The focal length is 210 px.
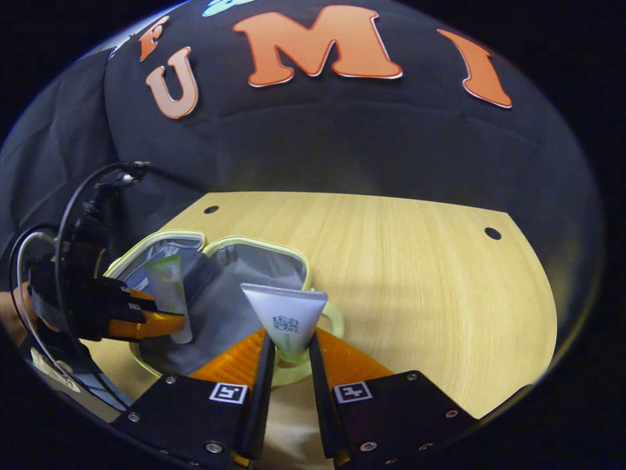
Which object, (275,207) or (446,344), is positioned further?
(275,207)

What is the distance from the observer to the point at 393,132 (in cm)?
41.7

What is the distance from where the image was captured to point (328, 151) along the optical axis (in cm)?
50.7

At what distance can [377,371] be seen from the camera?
7.8 cm

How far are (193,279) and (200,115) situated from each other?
0.553m

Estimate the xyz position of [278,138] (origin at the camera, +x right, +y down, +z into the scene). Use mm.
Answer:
(-87, -296, 507)

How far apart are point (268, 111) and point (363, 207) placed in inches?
14.92

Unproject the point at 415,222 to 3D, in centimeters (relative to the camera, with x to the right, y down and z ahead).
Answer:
(25.0, -3.4, 46.6)

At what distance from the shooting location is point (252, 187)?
2.200 feet

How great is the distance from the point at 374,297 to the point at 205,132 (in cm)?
68.3

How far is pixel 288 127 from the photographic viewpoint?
476 millimetres

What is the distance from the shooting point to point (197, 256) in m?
0.326

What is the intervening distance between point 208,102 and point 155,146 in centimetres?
37.5

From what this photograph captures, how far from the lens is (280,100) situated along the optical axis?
0.417 metres

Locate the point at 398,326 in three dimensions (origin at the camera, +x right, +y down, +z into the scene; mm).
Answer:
(133, 152, 268)

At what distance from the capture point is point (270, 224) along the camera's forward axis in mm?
522

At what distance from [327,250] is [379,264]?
0.363ft

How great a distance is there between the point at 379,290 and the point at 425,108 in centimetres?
45.3

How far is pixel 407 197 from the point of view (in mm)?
545

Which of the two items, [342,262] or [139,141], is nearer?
[342,262]

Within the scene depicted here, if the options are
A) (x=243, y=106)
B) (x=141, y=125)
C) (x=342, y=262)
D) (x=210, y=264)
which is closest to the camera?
(x=210, y=264)

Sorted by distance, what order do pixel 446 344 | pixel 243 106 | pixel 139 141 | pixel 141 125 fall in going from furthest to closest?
1. pixel 139 141
2. pixel 141 125
3. pixel 243 106
4. pixel 446 344

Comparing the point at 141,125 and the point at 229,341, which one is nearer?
the point at 229,341
